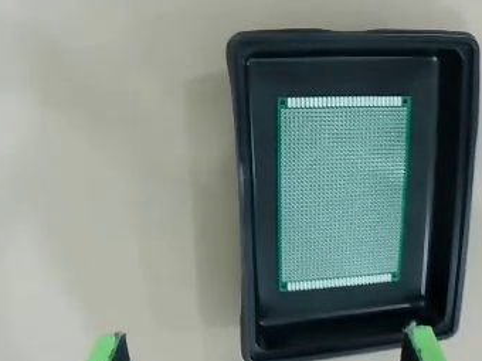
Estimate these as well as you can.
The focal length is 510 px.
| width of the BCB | 8cm |
